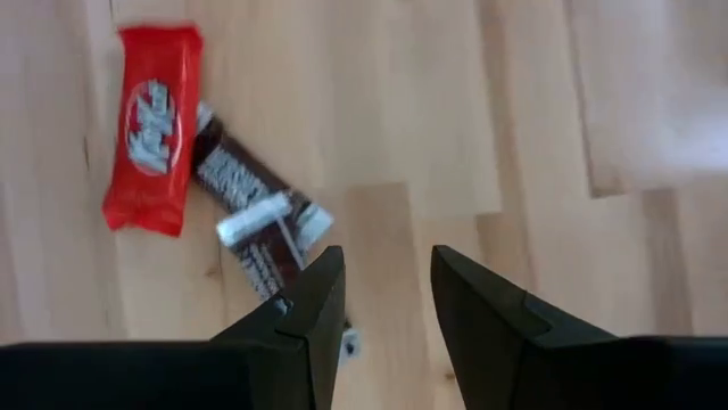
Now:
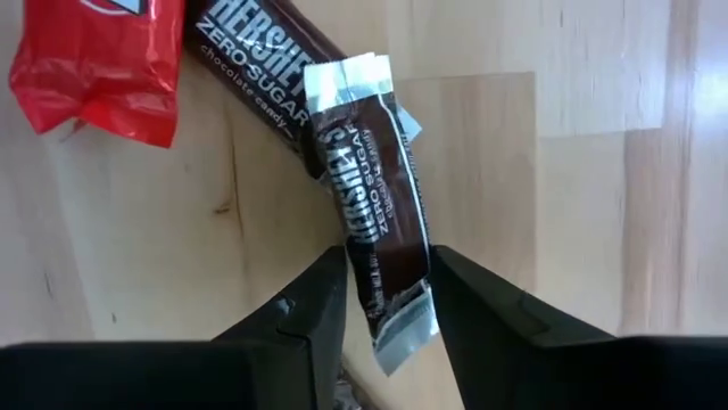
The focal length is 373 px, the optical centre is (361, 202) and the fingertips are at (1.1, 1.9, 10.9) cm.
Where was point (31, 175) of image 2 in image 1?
[104, 253]
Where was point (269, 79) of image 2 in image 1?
[236, 198]
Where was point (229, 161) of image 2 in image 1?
[214, 244]
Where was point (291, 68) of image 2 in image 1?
[249, 190]
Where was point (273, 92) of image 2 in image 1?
[238, 206]
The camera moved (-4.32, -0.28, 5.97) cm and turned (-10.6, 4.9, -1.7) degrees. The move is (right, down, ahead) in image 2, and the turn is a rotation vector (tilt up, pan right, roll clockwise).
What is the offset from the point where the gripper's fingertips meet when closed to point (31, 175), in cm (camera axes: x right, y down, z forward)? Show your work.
In image 1: (104, 253)
Lens distortion: small, but the parallax is too slight for a reliable depth
Depth: about 9.3 cm
Right of the camera = (x - centre x) * depth / focal length = (31 - 361) * 9.3 / 373 = -8.2 cm
Down from the camera = (y - centre y) * depth / focal length = (175 - 202) * 9.3 / 373 = -0.7 cm
Offset = (right, down, depth) - fingertips = (-8.2, -0.7, 9.3) - (1.1, 1.9, 10.9) = (-9.3, -2.6, -1.6) cm
Would the fingertips close on that exact spot? no
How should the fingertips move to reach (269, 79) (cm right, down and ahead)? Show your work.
In image 1: (236, 198)
Lens distortion: small
Corrected for the turn = (236, 198) rotated by (10.6, -4.9, 1.7) degrees = (197, 122)
Disparity in x = 197 - 269 = -72 px
Pixels from centre = 197 - 361 = -164 px
Depth = (focal length * move right - pixels from centre * move ahead) / disparity = (373 * (-4.32) - (-164) * 5.97) / (-72) = (-1611.36 - (-979.08)) / (-72) = -632.28 / (-72) = 8.8 cm
Right of the camera = (x - centre x) * depth / focal length = (269 - 361) * 8.8 / 373 = -2.2 cm
Down from the camera = (y - centre y) * depth / focal length = (79 - 202) * 8.8 / 373 = -2.9 cm
Offset = (right, down, depth) - fingertips = (-2.2, -2.9, 8.8) - (1.1, 1.9, 10.9) = (-3.3, -4.8, -2.1) cm
Would the fingertips close on that exact spot? no
